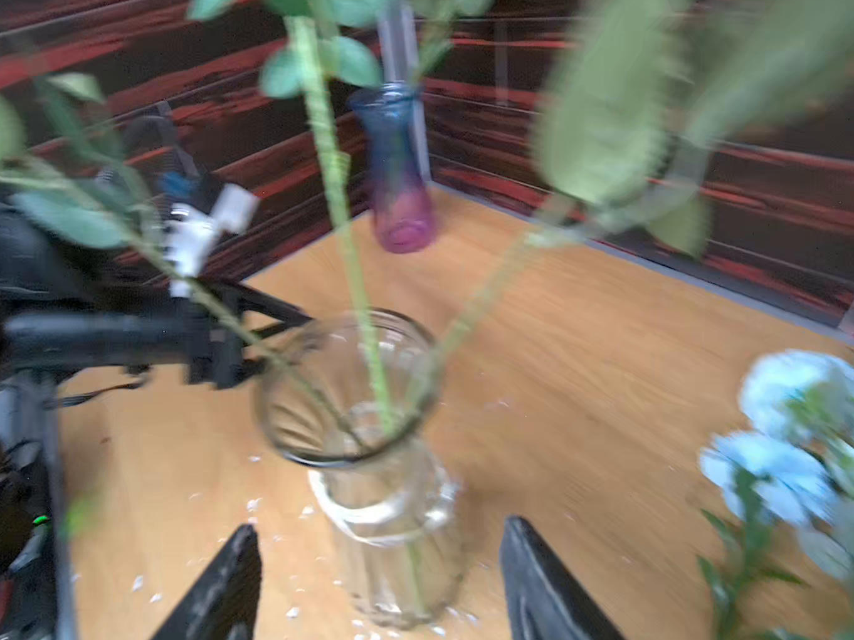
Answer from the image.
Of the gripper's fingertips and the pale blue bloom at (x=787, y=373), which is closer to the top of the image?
the pale blue bloom at (x=787, y=373)
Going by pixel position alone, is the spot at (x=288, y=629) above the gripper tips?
no
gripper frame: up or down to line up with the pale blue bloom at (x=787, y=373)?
down
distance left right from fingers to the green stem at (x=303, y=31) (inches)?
left: 1.5
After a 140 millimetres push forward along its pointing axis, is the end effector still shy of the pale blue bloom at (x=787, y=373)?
yes
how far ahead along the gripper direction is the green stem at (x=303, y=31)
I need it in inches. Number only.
7.8
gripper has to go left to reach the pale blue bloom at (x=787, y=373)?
no
